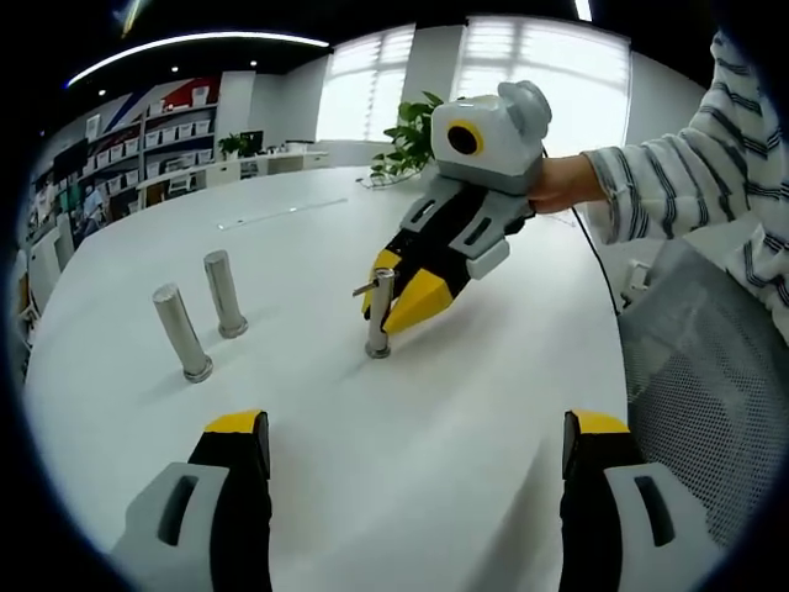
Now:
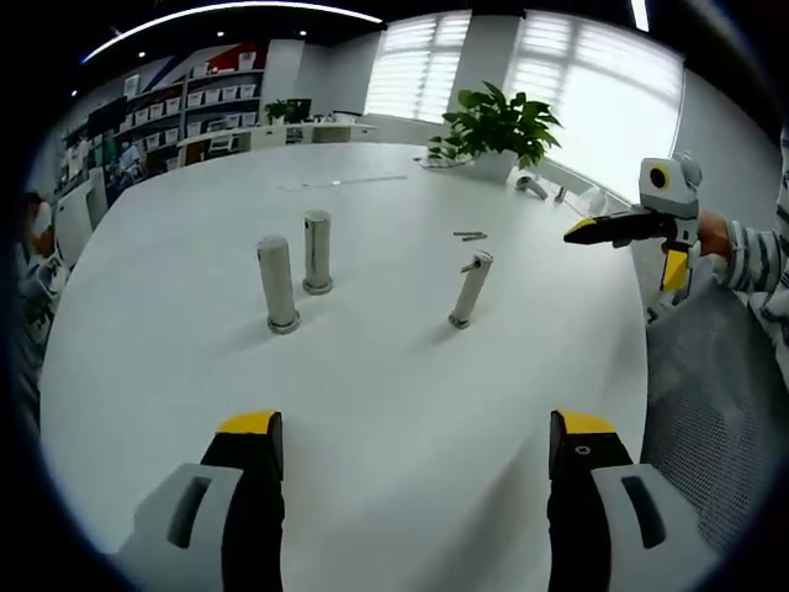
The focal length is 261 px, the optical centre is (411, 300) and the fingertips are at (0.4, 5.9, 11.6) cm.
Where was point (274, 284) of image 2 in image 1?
[179, 336]
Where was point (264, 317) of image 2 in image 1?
[181, 366]
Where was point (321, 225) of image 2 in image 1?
[217, 265]
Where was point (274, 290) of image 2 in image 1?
[180, 342]
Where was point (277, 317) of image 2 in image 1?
[188, 367]
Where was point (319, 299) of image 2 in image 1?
[234, 341]
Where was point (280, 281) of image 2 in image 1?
[183, 333]
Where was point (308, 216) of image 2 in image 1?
[207, 258]
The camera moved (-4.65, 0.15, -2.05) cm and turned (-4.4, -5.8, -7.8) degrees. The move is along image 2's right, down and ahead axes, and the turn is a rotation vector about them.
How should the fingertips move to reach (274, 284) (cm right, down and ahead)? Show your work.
In image 1: (179, 336)
Lens distortion: too large to triangulate
Depth: about 14.4 cm
Right of the camera: about -8.4 cm
Down from the camera: about -1.0 cm
From the fingertips = (right, down, depth) - fingertips = (-8.4, -1.0, 14.4) - (0.4, 5.9, 11.6) = (-8.8, -6.9, 2.8) cm
If I closed now, would that point be between the fingertips? no
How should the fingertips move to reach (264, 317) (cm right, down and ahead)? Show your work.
In image 1: (181, 366)
Lens distortion: too large to triangulate
Depth: about 17.2 cm
Right of the camera: about -10.9 cm
Down from the camera: about 1.2 cm
From the fingertips = (right, down, depth) - fingertips = (-10.9, 1.2, 17.2) - (0.4, 5.9, 11.6) = (-11.3, -4.7, 5.6) cm
If I closed now, would that point be between the fingertips? no
